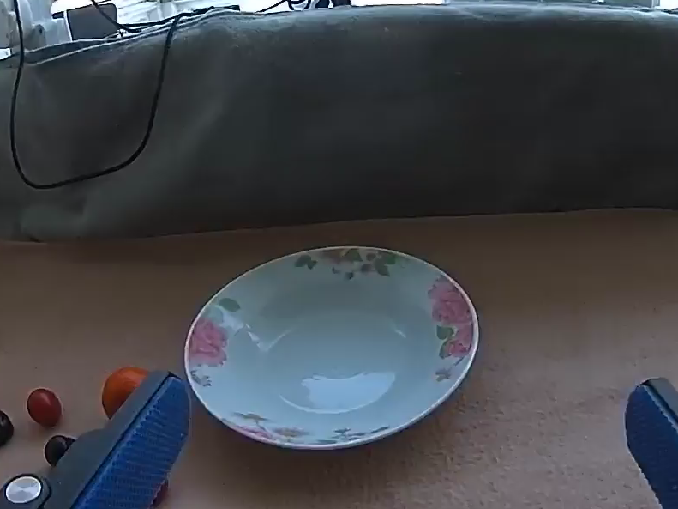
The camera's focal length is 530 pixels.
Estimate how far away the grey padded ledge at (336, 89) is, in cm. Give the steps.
True span ≈ 17.2 cm
Endpoints: (334, 9), (341, 220)
Span in pixels = sqrt((341 - 334)^2 + (220 - 9)^2) = 211 px
Depth = focal length * true span / span in pixels = 530 * 17.2 / 211 = 43.2 cm
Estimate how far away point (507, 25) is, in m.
0.372
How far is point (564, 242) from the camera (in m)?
0.420
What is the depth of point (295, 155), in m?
0.405
